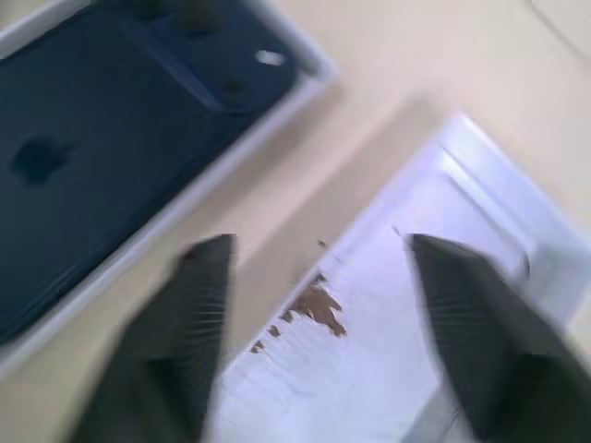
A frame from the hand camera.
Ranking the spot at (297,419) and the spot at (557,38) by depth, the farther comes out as the spot at (557,38).
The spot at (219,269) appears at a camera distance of 3.5 inches.
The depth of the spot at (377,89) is 7.7 inches.
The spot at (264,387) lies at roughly 6.0 inches from the camera.
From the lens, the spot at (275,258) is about 6.5 inches away.
